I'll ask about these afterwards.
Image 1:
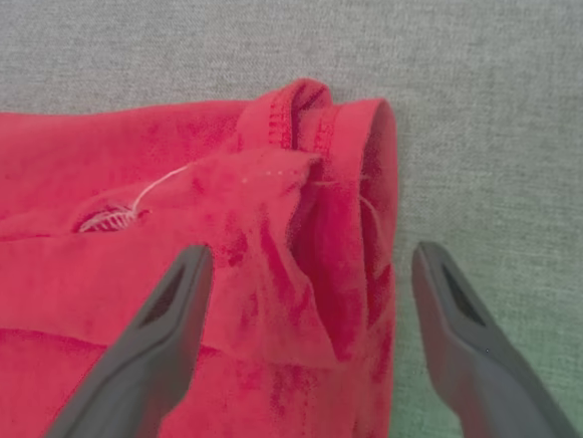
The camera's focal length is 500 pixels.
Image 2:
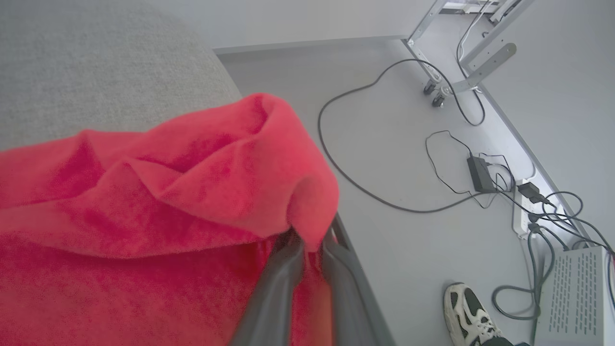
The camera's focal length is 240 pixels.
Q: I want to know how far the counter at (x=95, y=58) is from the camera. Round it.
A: 21 cm
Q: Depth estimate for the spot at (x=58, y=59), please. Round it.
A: 20 cm
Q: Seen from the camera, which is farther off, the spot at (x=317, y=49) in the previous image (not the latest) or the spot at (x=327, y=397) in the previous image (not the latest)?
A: The spot at (x=317, y=49) in the previous image (not the latest)
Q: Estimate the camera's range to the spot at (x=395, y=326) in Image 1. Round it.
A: 14 cm
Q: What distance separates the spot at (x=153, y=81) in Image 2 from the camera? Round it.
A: 23 cm
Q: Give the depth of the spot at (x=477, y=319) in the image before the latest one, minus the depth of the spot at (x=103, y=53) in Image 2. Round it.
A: -14 cm
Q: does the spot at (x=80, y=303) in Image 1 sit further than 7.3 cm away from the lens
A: Yes
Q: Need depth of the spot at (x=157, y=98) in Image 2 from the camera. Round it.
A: 22 cm
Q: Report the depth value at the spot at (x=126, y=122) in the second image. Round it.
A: 19 cm
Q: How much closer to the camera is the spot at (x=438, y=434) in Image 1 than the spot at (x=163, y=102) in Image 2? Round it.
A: 9 cm
